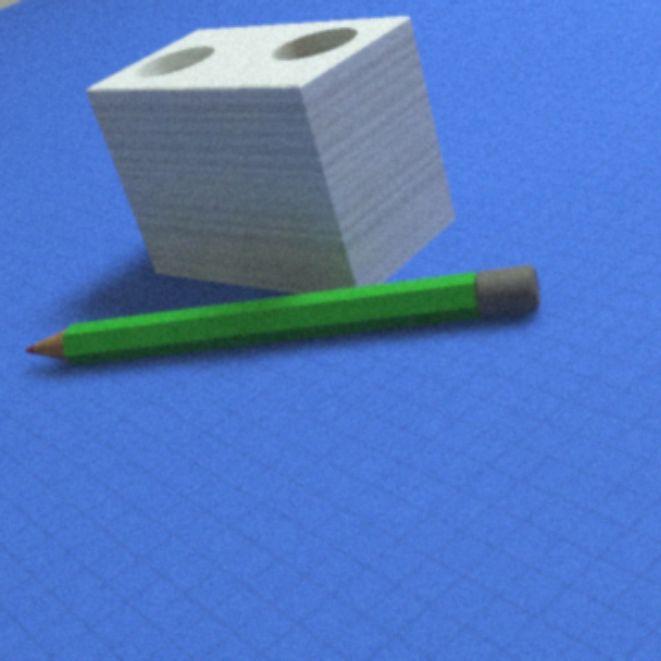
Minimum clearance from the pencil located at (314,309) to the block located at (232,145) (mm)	8
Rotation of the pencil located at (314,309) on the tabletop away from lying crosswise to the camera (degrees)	12
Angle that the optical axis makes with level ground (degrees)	29
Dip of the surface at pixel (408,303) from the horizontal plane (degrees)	61
